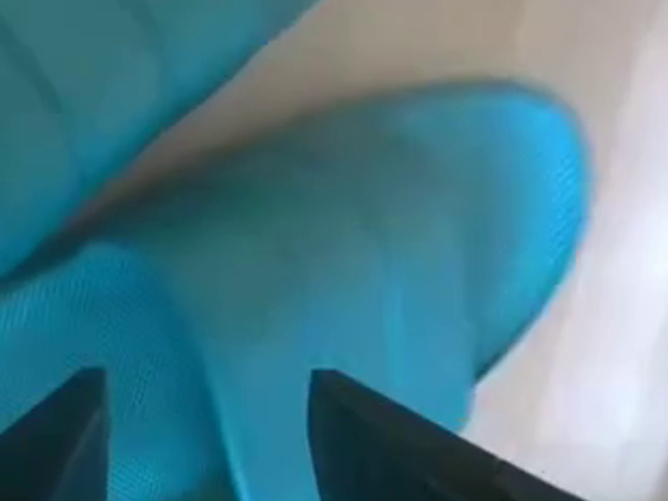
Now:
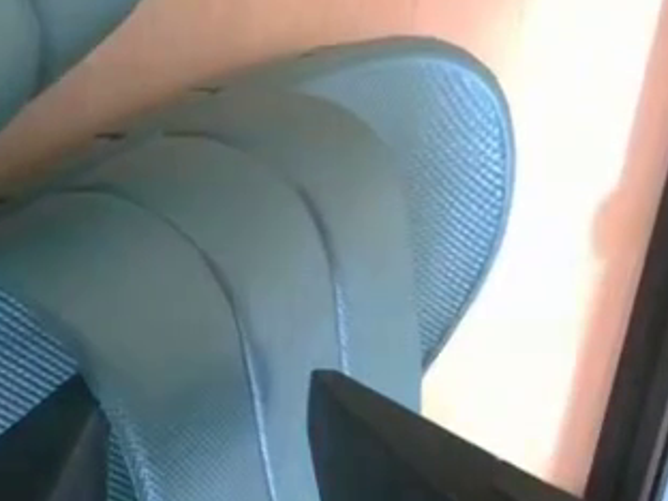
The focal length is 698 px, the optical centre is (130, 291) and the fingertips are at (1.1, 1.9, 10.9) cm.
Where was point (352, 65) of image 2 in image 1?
[434, 105]
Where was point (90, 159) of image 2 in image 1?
[219, 165]
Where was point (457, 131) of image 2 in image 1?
[529, 167]
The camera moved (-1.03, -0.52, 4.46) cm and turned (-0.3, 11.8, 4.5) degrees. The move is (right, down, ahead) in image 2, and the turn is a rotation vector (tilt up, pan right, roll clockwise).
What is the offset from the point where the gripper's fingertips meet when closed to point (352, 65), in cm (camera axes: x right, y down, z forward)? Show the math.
Same point in image 1: (434, 105)
Lens distortion: small
Corrected for the turn = (434, 105) rotated by (0.3, -11.8, -4.5) degrees = (261, 96)
Shift in x = 261 - 352 = -91 px
Pixels from centre = 261 - 130 = 131 px
Depth = (focal length · move right - pixels from centre · move ahead) / shift = (698 · (-1.03) - 131 · 4.46) / (-91) = (-718.94 - 584.26) / (-91) = -1303.2 / (-91) = 14.3 cm
Right of the camera = (x - centre x) · depth / focal length = (352 - 130) · 14.3 / 698 = 4.5 cm
Down from the camera = (y - centre y) · depth / focal length = (65 - 291) · 14.3 / 698 = -4.6 cm
From the fingertips = (right, down, depth) - fingertips = (4.5, -4.6, 14.3) - (1.1, 1.9, 10.9) = (3.4, -6.5, 3.4) cm
If I closed now, would that point be between the fingertips? no
